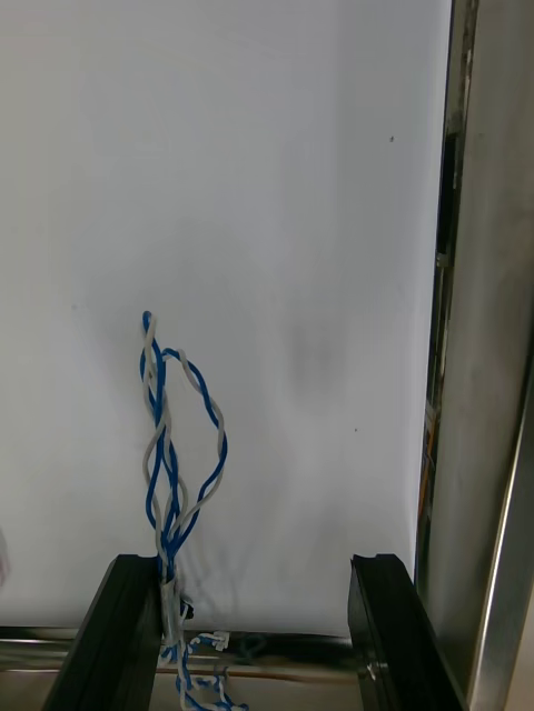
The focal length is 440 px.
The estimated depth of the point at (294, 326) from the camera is 5 inches.
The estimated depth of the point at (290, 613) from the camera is 7 inches.
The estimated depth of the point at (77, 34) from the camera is 4 inches.
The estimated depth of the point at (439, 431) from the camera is 5 inches.
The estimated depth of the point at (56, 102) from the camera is 4 inches.
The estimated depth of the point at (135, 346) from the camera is 5 inches.
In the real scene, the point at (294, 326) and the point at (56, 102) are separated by 3 inches, point to point.
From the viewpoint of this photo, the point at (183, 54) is 4 inches away.
